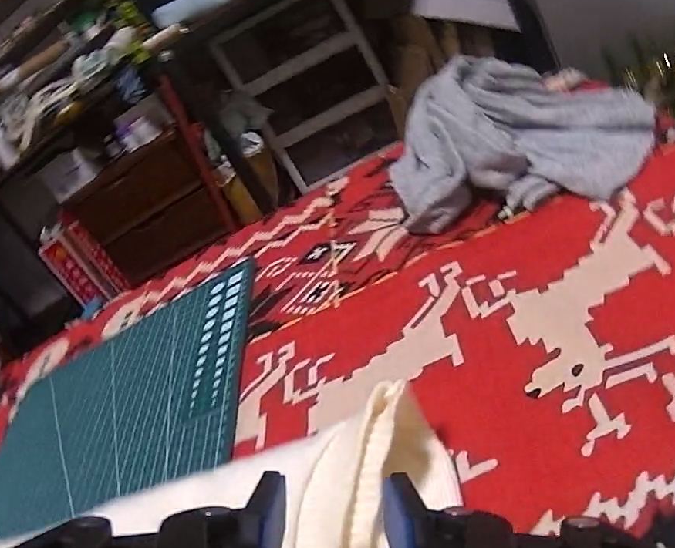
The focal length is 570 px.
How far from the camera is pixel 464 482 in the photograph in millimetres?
209

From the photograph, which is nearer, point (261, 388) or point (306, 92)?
point (261, 388)

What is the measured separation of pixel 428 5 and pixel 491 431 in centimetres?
145.4

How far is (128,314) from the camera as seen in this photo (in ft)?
1.855

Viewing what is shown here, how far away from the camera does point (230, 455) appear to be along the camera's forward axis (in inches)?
11.64

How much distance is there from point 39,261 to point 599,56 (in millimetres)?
2301

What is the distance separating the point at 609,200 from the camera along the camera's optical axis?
0.305 metres

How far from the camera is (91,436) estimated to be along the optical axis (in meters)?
0.392

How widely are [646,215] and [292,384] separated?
221 mm

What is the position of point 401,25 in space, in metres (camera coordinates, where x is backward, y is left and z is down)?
(-1.601, -0.190, -0.750)

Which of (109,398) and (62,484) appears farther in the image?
(109,398)

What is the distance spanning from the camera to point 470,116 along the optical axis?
377 millimetres

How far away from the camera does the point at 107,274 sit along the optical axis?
79.21 inches

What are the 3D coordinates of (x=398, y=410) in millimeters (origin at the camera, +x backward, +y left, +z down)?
(-213, -23, 52)

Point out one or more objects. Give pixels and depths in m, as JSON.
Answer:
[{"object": "tablecloth", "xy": [622, 304], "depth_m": 0.240}, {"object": "cutting mat", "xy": [136, 412], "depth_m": 0.385}, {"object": "crumpled grey garment", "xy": [507, 143], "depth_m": 0.354}]

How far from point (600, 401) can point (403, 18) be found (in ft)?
5.219

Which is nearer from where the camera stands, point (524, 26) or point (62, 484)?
point (62, 484)

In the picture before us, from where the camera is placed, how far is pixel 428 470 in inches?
8.29
